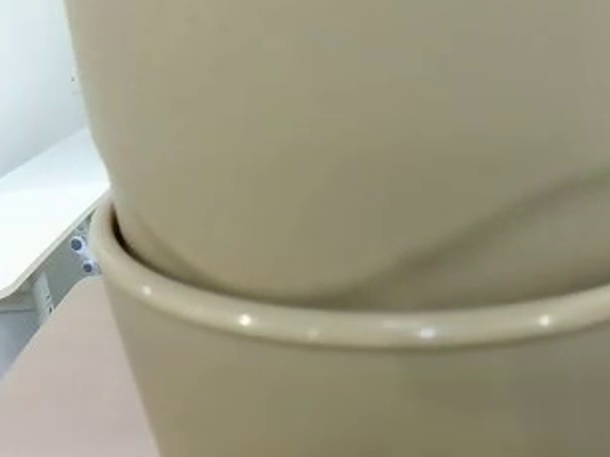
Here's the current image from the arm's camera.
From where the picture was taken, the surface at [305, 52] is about 5.8 centimeters away.
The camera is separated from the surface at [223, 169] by 6.4 centimeters.
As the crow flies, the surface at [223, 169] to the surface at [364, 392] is 2.4 centimeters.
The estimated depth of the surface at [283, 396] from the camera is 6.9 centimeters.
